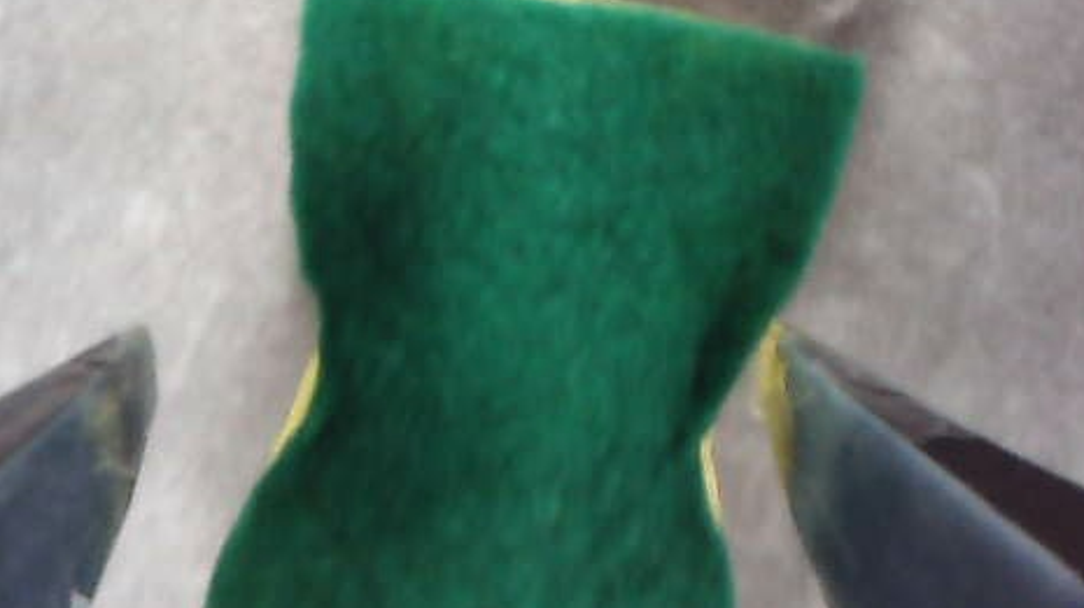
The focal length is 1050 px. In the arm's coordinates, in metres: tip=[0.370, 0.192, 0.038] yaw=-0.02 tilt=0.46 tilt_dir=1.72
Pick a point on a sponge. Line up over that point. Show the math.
Sponge: at (565, 194)
Going straight down, the gripper lands at: (460, 353)
Gap right in the image ~ 0.014 m
Gap up in the image ~ 0.020 m
Image right, in the arm's axes = (cos(yaw), sin(yaw)) = (cos(-0.02), sin(-0.02)) = (1.000, -0.020)
Image up, in the arm's axes = (-sin(yaw), cos(yaw)) = (0.020, 1.000)
Move = gap right * image right + gap up * image up = 0.014 * (1.000, -0.020) + 0.020 * (0.020, 1.000) = (0.014, 0.020) m
Goal = tip + move = (0.370, 0.192) + (0.014, 0.020) = (0.384, 0.212) m
Distance to move = sqrt(0.014**2 + 0.020**2) = 0.024 m
Lined up already (within 0.02 m)? 0.024 >= 0.02, so no
